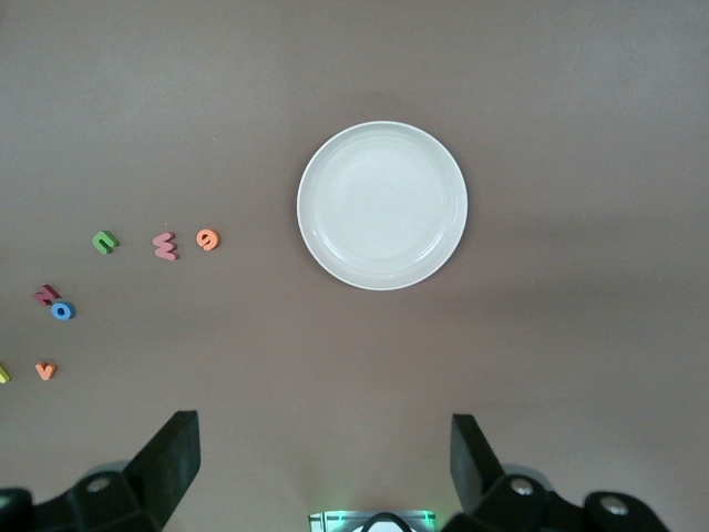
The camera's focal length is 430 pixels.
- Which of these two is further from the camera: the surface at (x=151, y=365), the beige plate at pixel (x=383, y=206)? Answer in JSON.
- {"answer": "surface at (x=151, y=365)"}
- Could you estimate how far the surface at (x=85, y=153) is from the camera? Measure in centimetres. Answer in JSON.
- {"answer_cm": 51.6}
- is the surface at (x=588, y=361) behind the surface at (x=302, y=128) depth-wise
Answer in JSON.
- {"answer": true}
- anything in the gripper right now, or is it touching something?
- No, the gripper fingers are open and don't appear to be holding or touching anything.
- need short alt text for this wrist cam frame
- White plate and colorful toy letters on a table
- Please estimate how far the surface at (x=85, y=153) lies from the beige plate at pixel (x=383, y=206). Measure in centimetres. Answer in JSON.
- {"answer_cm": 36.7}
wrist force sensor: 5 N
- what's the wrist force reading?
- 5 N
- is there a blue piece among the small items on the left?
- Yes, there's a small blue ring-shaped letter on the left.
